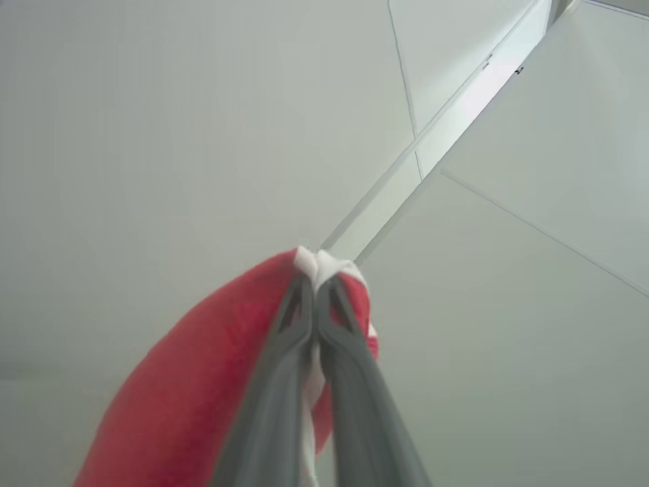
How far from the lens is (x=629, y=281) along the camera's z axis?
2.243ft

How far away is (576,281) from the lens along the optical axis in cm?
71.1

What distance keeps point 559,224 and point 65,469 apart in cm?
98.2

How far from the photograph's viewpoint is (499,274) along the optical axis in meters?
0.767

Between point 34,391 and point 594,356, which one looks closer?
point 34,391

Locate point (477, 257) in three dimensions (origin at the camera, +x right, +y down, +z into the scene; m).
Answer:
(0.369, 0.034, 0.796)

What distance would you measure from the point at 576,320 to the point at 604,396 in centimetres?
15.2

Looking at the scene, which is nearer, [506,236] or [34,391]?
[34,391]

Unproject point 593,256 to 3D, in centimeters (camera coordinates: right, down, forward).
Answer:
(60.1, 2.9, 72.4)

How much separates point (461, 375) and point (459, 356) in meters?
0.040

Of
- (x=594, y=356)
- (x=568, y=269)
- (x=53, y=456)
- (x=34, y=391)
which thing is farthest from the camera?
(x=568, y=269)

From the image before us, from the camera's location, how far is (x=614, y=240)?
0.725m

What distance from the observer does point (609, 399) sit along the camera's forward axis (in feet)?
1.990

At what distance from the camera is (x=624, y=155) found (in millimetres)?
787

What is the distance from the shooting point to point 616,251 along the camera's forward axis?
0.715 metres

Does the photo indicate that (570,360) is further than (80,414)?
Yes

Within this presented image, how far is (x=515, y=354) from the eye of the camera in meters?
0.690

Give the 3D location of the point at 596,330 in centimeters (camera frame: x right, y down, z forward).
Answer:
(56.3, 17.9, 66.3)

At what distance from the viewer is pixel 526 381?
0.664 meters

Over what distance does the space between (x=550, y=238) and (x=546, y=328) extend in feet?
0.700

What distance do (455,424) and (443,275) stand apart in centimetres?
32.9

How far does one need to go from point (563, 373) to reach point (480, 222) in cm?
37.6

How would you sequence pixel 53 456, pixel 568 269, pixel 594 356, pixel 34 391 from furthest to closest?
pixel 568 269, pixel 594 356, pixel 34 391, pixel 53 456
